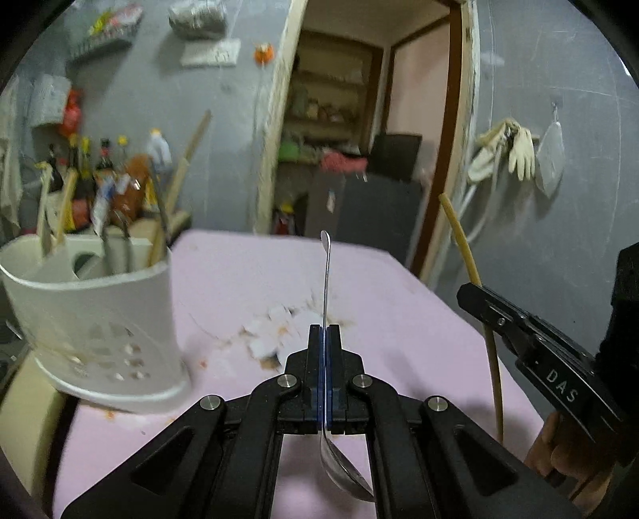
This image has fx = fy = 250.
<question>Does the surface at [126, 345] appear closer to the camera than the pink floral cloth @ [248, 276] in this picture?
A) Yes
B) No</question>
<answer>A</answer>
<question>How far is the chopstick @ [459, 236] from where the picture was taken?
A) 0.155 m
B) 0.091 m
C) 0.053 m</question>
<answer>A</answer>
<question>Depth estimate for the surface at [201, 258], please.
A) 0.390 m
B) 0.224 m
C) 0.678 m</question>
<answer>A</answer>
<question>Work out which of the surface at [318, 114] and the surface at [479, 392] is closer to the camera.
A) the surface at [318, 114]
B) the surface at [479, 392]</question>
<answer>B</answer>
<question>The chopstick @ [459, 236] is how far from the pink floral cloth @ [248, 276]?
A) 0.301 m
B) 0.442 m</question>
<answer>A</answer>
